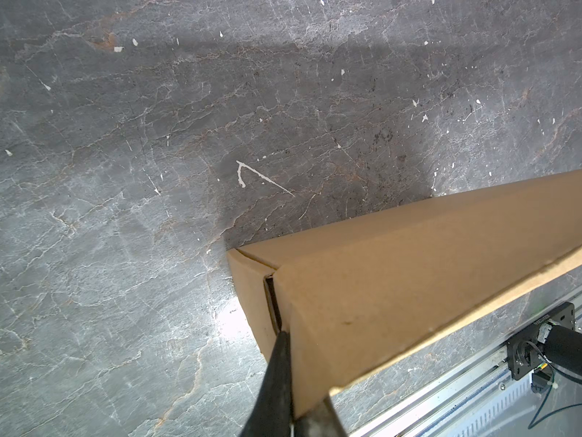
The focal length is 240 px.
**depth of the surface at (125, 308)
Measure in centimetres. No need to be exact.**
Its depth is about 22 cm.

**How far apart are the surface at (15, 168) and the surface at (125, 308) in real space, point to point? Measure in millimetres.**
130 mm

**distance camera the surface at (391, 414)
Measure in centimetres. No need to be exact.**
Depth: 35 cm.

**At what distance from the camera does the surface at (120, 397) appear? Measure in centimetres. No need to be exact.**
23 cm.

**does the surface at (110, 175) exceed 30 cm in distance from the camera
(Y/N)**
N

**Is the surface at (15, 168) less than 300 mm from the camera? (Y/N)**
Y

